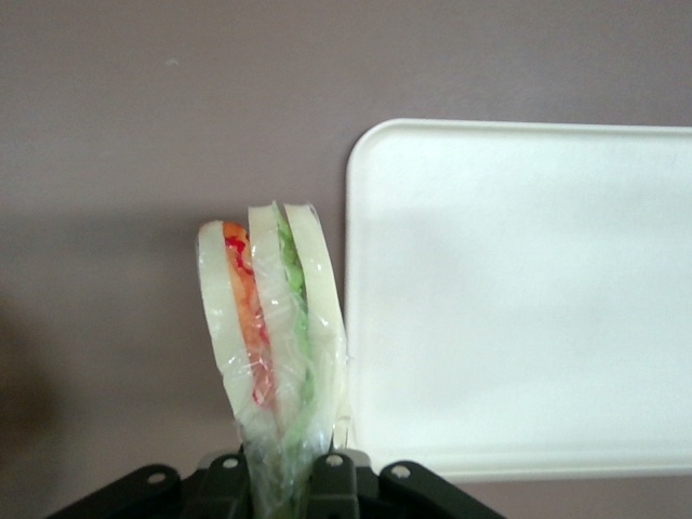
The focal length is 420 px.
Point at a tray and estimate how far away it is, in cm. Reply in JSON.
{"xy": [519, 293], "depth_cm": 31.1}
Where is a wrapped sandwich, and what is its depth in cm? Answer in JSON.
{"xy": [273, 336], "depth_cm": 13.2}
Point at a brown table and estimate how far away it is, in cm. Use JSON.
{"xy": [163, 130], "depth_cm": 27.6}
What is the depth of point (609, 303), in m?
0.318
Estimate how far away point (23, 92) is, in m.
0.266
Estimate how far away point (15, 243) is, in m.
0.282
